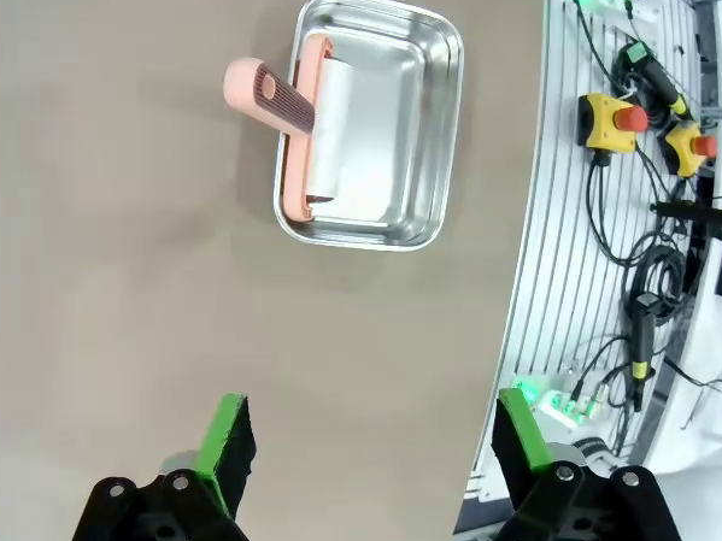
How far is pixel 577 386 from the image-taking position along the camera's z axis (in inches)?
24.02

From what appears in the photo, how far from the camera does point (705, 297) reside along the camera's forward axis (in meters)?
0.696

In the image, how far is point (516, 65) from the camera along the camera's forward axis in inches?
14.75

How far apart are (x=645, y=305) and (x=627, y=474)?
2.225ft

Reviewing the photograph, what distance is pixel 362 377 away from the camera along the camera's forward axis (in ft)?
1.294

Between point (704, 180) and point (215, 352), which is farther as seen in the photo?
point (704, 180)

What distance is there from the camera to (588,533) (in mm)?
84

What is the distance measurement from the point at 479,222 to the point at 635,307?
453 millimetres

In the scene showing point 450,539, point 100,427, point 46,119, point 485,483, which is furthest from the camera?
point 485,483

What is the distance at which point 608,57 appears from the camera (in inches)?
22.49

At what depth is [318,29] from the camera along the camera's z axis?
12.34 inches

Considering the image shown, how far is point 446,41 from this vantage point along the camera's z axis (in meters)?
0.306

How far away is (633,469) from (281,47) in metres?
0.350

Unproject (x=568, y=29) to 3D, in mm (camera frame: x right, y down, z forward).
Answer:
(312, -368, 543)

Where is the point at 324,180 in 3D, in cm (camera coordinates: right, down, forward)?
(-2.5, -6.4, 30.3)

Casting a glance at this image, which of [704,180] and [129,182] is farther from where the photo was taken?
[704,180]

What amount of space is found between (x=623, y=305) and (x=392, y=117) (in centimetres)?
57.3

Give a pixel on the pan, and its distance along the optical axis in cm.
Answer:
[369,121], 34.8 cm
